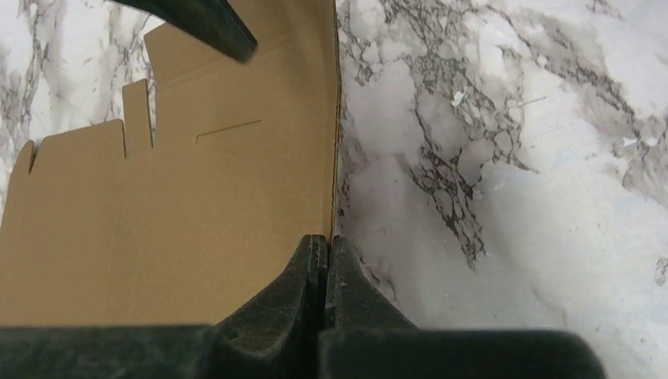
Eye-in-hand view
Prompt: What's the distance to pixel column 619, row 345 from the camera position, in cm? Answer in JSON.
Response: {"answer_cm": 20.1}

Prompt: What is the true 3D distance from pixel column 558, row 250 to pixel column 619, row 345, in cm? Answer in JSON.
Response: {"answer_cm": 4.8}

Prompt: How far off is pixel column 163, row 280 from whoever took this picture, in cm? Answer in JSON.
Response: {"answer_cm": 24.8}

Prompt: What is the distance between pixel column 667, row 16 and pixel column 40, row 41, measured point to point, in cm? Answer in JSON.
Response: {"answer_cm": 45.6}

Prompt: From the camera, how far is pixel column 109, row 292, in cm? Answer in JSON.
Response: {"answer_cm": 27.4}

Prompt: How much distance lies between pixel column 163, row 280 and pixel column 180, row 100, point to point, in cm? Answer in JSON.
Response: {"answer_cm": 10.0}

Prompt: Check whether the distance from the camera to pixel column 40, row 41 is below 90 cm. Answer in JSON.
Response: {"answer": true}

